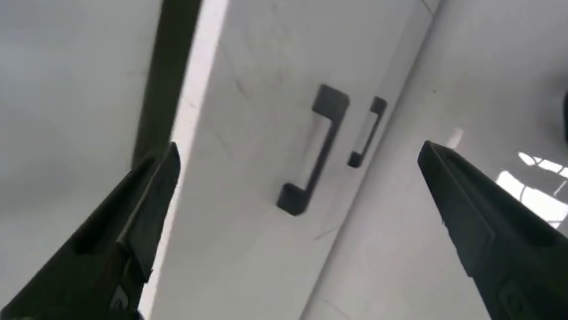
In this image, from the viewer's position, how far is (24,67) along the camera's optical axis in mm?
145

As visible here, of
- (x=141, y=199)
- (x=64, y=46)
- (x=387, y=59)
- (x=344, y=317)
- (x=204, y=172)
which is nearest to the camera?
(x=141, y=199)

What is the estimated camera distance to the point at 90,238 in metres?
0.08

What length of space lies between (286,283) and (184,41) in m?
0.39

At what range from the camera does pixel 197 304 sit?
0.32 metres

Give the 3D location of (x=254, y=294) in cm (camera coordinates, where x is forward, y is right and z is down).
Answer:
(41.5, -3.9, 17.5)

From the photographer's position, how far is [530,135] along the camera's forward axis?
52.9cm

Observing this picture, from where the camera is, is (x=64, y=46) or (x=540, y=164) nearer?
(x=64, y=46)

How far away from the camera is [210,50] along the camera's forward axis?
0.691 ft

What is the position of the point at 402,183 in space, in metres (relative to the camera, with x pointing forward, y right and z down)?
(0.639, 0.231, 0.046)

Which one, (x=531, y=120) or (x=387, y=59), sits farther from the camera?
(x=531, y=120)

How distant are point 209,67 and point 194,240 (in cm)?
14.6

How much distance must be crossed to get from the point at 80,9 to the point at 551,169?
25.05 inches

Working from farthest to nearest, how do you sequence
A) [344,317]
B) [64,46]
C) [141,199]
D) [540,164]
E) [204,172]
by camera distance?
[344,317], [540,164], [204,172], [64,46], [141,199]

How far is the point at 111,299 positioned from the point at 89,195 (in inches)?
5.70

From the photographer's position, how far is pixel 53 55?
5.96 inches

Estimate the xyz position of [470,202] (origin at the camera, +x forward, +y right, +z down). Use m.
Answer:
(0.093, 0.053, 0.012)

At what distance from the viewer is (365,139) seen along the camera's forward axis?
46.7 centimetres

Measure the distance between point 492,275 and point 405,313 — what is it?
0.64 meters

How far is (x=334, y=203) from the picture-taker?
48.3 cm

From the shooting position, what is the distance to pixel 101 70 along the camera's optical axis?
17.0 centimetres

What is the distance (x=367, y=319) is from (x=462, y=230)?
0.67 m
